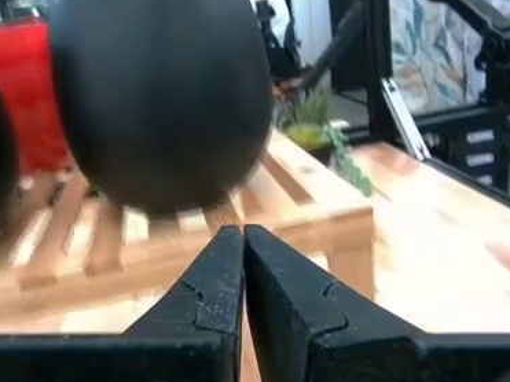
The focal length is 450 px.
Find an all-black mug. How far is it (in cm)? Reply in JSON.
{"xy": [156, 81], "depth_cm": 18.6}
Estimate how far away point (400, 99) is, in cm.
76.0
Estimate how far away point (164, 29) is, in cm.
18.4
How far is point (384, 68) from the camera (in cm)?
76.8
